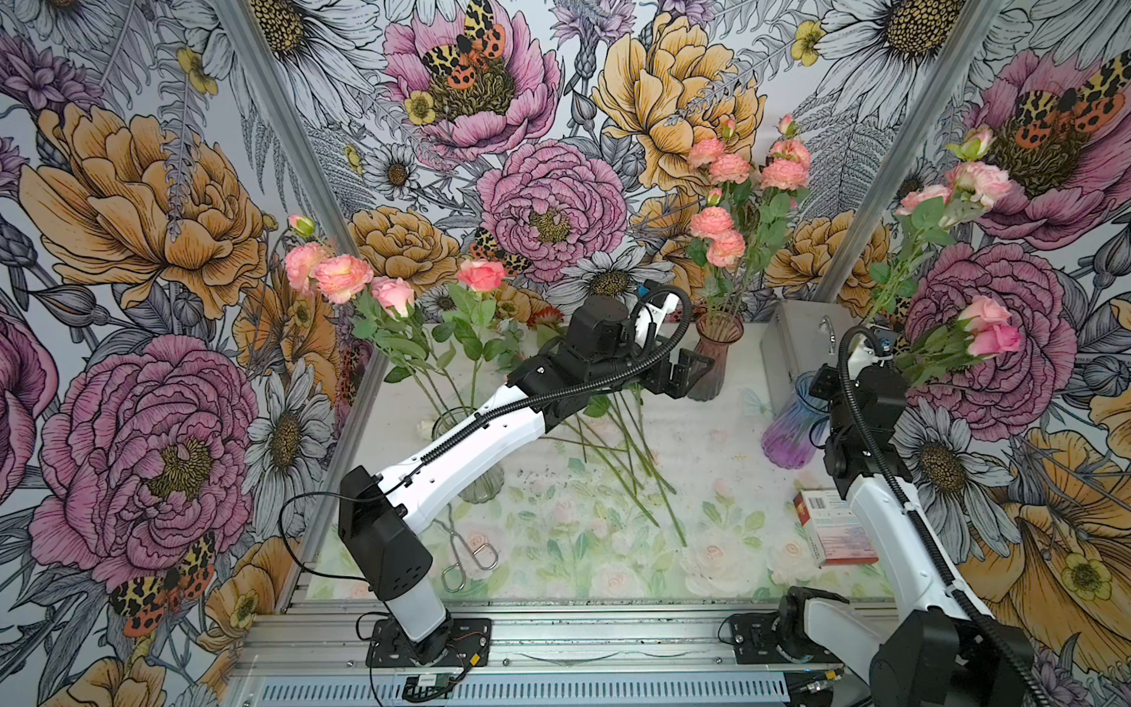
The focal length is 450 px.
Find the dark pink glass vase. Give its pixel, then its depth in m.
(717, 329), 0.983 m
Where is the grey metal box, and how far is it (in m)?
(797, 338), 1.001 m
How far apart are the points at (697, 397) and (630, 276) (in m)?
0.354
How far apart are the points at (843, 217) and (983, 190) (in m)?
0.481
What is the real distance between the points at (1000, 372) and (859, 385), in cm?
32.5
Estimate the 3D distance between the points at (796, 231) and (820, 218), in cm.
5.4
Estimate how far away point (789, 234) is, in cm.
106.6
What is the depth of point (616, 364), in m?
0.589
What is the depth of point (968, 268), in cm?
77.3
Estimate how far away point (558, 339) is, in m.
0.560
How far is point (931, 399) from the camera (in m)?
0.855
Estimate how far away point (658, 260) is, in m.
1.117
